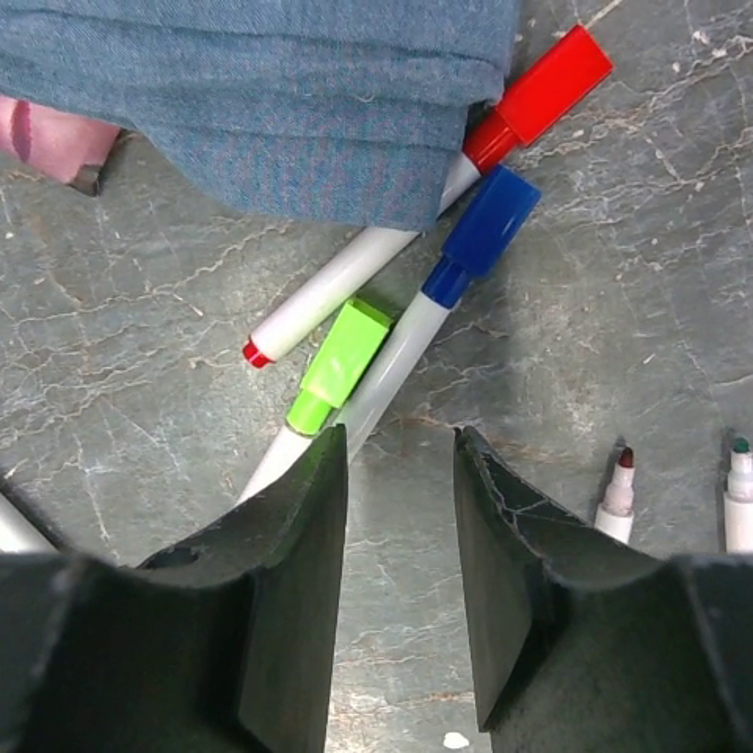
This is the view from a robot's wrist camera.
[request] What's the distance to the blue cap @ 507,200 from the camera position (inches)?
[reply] Depth: 5.2 in.
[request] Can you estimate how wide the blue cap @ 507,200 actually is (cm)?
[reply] 1.2 cm
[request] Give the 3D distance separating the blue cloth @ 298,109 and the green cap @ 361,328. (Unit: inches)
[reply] roughly 1.9 in
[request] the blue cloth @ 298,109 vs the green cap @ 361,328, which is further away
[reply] My answer is the green cap.
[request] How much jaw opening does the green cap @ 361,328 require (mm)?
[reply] My estimate is 12 mm.
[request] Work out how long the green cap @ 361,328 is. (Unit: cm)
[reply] close to 3.6 cm
